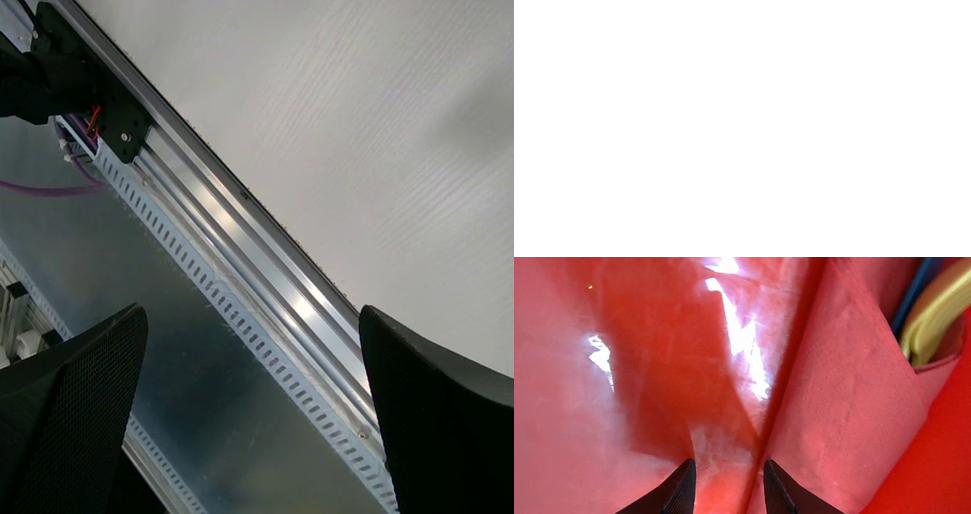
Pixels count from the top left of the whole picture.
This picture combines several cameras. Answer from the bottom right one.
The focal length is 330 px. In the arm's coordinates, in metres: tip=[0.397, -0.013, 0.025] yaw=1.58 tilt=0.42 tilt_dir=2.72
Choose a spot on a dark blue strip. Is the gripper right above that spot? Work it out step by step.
Dark blue strip: at (925, 271)
Spot straight below the gripper: (725, 457)
Error right in the picture ≈ 0.072 m
Error up in the picture ≈ 0.081 m
Picture right, in the arm's axes = (cos(yaw), sin(yaw)) = (cos(1.58), sin(1.58)) = (-0.009, 1.000)
Picture up, in the arm's axes = (-sin(yaw), cos(yaw)) = (-1.000, -0.009)
Move = error right · picture right + error up · picture up = 0.072 · (-0.009, 1.000) + 0.081 · (-1.000, -0.009) = (-0.082, 0.071) m
Target = tip + move = (0.397, -0.013) + (-0.082, 0.071) = (0.315, 0.058) m
Distance to move = √((-0.082)² + 0.071²) = 0.108 m
Lined up (within 0.02 m)? 0.108 ≥ 0.02, so no
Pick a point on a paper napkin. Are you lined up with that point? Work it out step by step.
Paper napkin: at (843, 400)
Spot straight below the gripper: (725, 457)
Error right in the picture ≈ 0.044 m
Error up in the picture ≈ 0.035 m
Picture right, in the arm's axes = (cos(yaw), sin(yaw)) = (cos(1.58), sin(1.58)) = (-0.009, 1.000)
Picture up, in the arm's axes = (-sin(yaw), cos(yaw)) = (-1.000, -0.009)
Move = error right · picture right + error up · picture up = 0.044 · (-0.009, 1.000) + 0.035 · (-1.000, -0.009) = (-0.035, 0.044) m
Target = tip + move = (0.397, -0.013) + (-0.035, 0.044) = (0.362, 0.031) m
Distance to move = √((-0.035)² + 0.044²) = 0.056 m
Lined up (within 0.02 m)? 0.056 ≥ 0.02, so no
